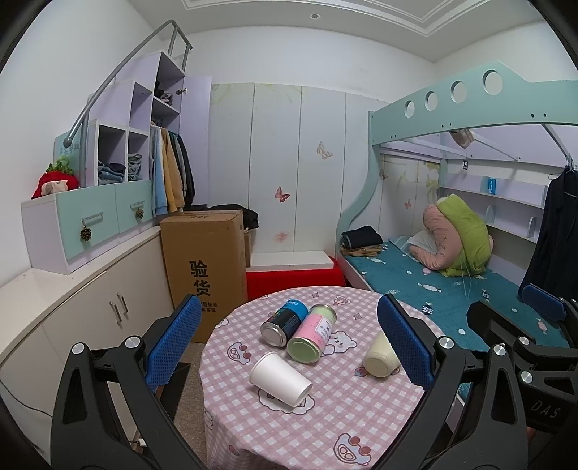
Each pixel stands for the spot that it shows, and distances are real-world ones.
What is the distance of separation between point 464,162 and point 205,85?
2374mm

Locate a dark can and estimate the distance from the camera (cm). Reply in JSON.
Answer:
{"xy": [285, 320], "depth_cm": 43.3}

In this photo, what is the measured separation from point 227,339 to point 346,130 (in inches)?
71.31

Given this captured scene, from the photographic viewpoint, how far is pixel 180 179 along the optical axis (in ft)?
4.289

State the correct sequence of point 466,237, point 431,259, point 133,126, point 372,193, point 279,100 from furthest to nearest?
point 372,193, point 279,100, point 431,259, point 466,237, point 133,126

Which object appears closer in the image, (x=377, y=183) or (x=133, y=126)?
(x=133, y=126)

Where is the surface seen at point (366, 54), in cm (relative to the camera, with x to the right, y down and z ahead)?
(75.8, -175.6, 156.1)

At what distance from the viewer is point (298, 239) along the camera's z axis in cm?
191.3

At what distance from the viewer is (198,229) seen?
107.5cm

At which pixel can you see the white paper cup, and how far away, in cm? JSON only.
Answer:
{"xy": [280, 378], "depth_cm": 28.8}

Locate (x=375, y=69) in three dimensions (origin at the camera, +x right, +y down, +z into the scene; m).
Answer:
(0.837, -1.584, 1.611)

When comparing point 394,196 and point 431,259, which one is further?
point 394,196

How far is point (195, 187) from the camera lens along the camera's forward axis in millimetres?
1630

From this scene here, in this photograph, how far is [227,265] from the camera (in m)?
1.151

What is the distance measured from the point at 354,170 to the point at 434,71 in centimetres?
176.6

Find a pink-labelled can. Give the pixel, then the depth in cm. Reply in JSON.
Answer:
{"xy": [313, 334], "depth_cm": 38.1}

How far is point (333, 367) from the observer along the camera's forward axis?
366mm

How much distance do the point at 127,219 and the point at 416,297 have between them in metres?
1.599

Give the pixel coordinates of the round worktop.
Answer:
(325, 427)

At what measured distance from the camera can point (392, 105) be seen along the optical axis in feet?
4.263

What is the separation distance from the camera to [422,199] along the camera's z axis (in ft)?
6.358
